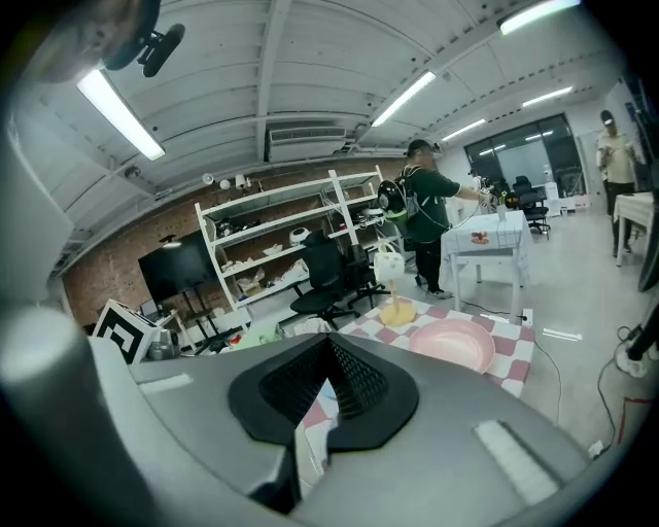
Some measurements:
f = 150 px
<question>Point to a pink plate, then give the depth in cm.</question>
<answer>453,343, 36 centimetres</answer>
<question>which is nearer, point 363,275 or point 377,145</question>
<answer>point 363,275</answer>
